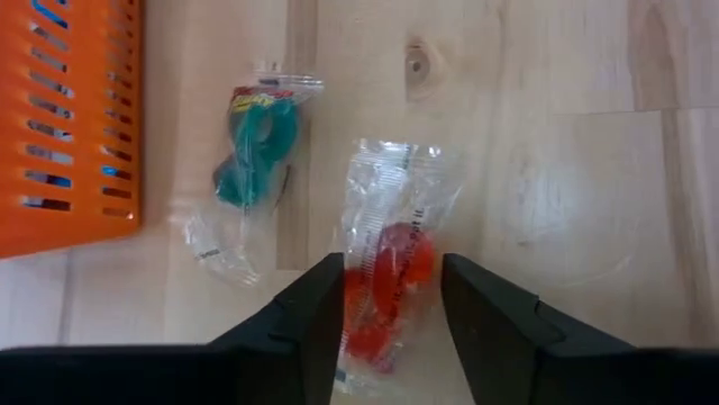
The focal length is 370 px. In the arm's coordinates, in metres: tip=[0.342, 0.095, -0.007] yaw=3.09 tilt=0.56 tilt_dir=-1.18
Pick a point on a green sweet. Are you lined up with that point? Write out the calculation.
Green sweet: at (257, 142)
Spot straight below the gripper: (396, 269)
Offset right in the picture ≈ -0.041 m
Offset up in the picture ≈ 0.040 m
Picture right, in the arm's axes = (cos(yaw), sin(yaw)) = (cos(3.09), sin(3.09)) = (-0.999, 0.052)
Picture up, in the arm's axes = (-sin(yaw), cos(yaw)) = (-0.052, -0.999)
Move = offset right × picture right + offset up × picture up = -0.041 × (-0.999, 0.052) + 0.040 × (-0.052, -0.999) = (0.039, -0.042) m
New position = tip + move = (0.342, 0.095) + (0.039, -0.042) = (0.381, 0.053) m
Length of the move = √(0.039² + (-0.042)²) = 0.057 m
Lined up (within 0.02 m)? 0.057 ≥ 0.02, so no
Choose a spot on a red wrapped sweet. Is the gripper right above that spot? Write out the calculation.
Red wrapped sweet: at (387, 264)
Spot straight below the gripper: (396, 269)
Offset right in the picture ≈ -0.001 m
Offset up in the picture ≈ 0.001 m
Picture right, in the arm's axes = (cos(yaw), sin(yaw)) = (cos(3.09), sin(3.09)) = (-0.999, 0.052)
Picture up, in the arm's axes = (-sin(yaw), cos(yaw)) = (-0.052, -0.999)
Move = offset right × picture right + offset up × picture up = -0.001 × (-0.999, 0.052) + 0.001 × (-0.052, -0.999) = (0.001, -0.001) m
New position = tip + move = (0.342, 0.095) + (0.001, -0.001) = (0.343, 0.094) m
Length of the move = √(0.001² + (-0.001)²) = 0.001 m
Lined up (within 0.02 m)? 0.001 < 0.02, so yes
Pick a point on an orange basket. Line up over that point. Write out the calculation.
Orange basket: at (67, 113)
Spot straight below the gripper: (396, 269)
Offset right in the picture ≈ -0.092 m
Offset up in the picture ≈ 0.046 m
Picture right, in the arm's axes = (cos(yaw), sin(yaw)) = (cos(3.09), sin(3.09)) = (-0.999, 0.052)
Picture up, in the arm's axes = (-sin(yaw), cos(yaw)) = (-0.052, -0.999)
Move = offset right × picture right + offset up × picture up = -0.092 × (-0.999, 0.052) + 0.046 × (-0.052, -0.999) = (0.090, -0.051) m
New position = tip + move = (0.342, 0.095) + (0.090, -0.051) = (0.432, 0.044) m
Length of the move = √(0.090² + (-0.051)²) = 0.103 m
Lined up before moving (within 0.02 m)? 0.103 ≥ 0.02, so no
